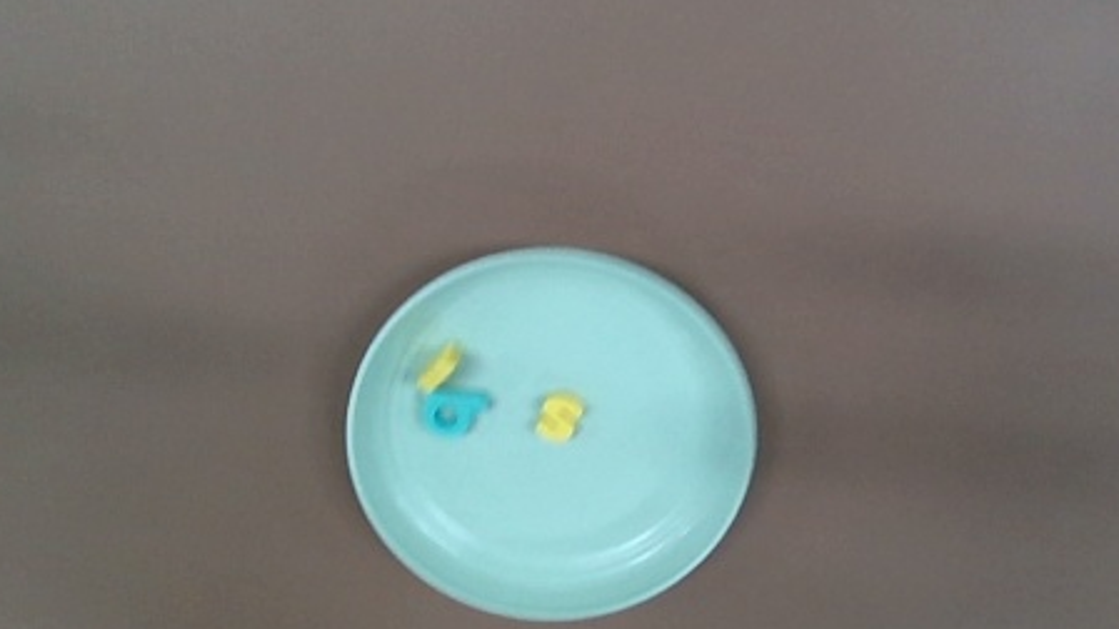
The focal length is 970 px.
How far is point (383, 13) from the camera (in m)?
0.428
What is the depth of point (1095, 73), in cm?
44.9
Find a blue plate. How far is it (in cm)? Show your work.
Position in the image: (570, 472)
Edges: (348, 434), (755, 434)
Span in pixels = 755 - 348 = 407 px
Actual span ≈ 19.8 cm
Depth = focal length * actual span / span in pixels = 970 * 19.8 / 407 = 47.2 cm
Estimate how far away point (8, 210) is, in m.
0.451
